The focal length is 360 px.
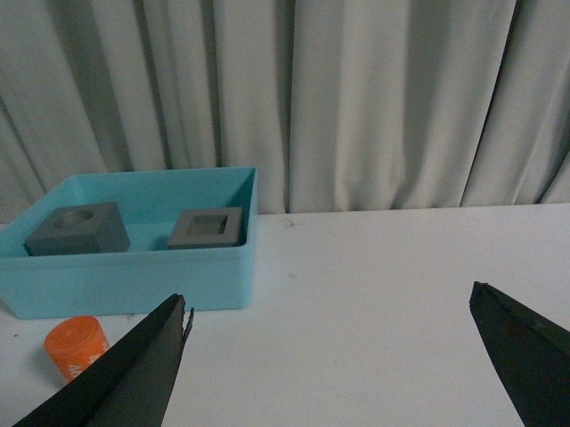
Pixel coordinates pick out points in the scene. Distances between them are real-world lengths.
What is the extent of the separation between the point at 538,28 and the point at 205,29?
457 mm

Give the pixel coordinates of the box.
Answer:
(134, 270)

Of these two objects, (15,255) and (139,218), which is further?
(139,218)

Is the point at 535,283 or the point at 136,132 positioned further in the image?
the point at 136,132

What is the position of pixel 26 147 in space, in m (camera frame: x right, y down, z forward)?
(-0.422, -0.115, 0.571)

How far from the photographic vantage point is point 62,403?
0.204ft

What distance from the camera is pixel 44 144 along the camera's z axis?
569 millimetres

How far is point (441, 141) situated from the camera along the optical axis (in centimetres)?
58.4

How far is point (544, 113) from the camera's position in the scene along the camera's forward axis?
548 mm

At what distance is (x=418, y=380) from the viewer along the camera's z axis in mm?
363

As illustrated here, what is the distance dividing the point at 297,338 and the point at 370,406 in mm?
108

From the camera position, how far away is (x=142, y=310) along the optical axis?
0.449 m

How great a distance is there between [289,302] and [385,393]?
161 mm

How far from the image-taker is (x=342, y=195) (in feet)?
2.109

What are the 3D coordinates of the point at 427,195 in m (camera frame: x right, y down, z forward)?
(0.260, -0.041, 0.649)

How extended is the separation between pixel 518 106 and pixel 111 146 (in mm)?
656

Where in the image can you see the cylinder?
(77, 346)

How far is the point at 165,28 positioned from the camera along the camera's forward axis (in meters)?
0.477

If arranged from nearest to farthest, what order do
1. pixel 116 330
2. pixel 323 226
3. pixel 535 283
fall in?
pixel 116 330, pixel 535 283, pixel 323 226
